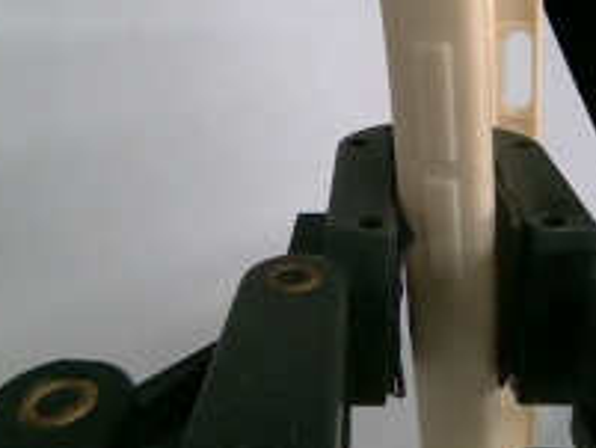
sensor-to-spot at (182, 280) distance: 219 millimeters
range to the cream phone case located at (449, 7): 73 millimeters
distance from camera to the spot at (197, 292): 221 millimeters
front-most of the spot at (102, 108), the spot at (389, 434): the spot at (102, 108)
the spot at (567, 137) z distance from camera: 465 millimeters
